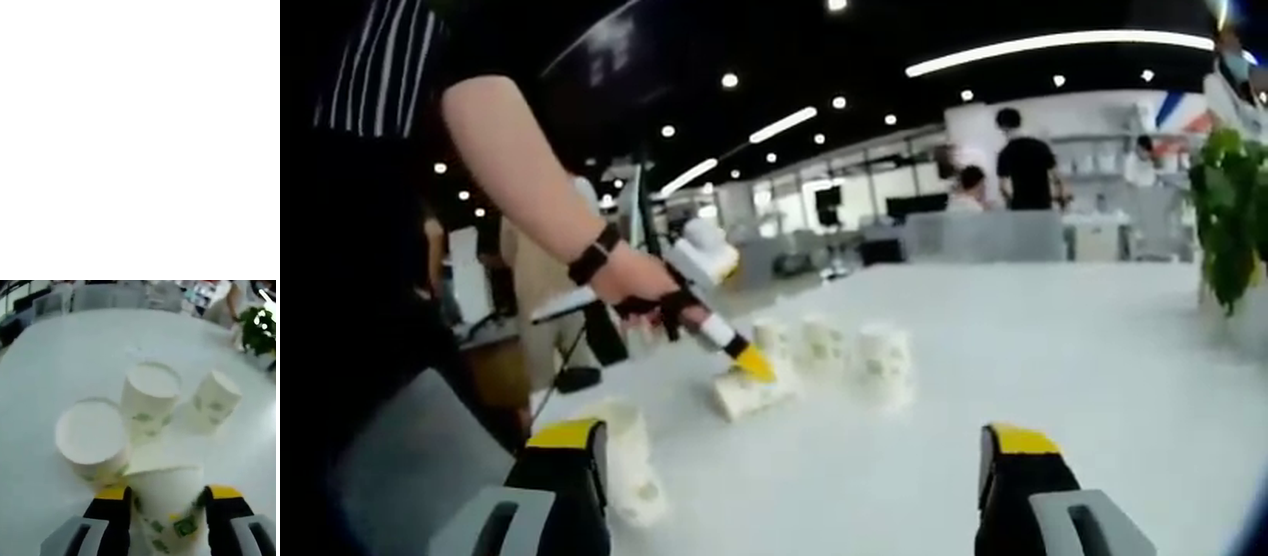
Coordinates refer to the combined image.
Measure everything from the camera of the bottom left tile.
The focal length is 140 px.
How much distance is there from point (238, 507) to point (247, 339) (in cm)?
71.8

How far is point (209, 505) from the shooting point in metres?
0.07

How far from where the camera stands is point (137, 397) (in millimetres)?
119

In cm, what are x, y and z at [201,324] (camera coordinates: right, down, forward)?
(36.2, -60.7, 68.4)

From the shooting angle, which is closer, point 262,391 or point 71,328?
point 262,391

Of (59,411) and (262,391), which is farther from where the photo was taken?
(262,391)

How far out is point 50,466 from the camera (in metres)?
0.14

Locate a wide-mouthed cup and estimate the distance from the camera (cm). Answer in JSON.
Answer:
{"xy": [92, 438], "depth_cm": 8.5}

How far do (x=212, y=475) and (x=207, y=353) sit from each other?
1.266 ft

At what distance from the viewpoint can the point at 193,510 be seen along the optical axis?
83 mm

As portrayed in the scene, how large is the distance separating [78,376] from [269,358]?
76.0 cm

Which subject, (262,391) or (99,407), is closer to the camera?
(99,407)

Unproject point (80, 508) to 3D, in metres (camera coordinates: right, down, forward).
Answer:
(-0.069, 0.096, 0.123)

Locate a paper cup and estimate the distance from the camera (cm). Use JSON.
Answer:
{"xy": [170, 513], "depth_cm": 8.3}

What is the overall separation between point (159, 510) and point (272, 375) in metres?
0.80

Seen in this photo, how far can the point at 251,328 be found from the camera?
380 millimetres

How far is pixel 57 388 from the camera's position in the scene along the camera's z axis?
0.22 metres

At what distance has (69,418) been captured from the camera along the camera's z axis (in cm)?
9.2

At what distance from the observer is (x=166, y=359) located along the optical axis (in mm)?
309
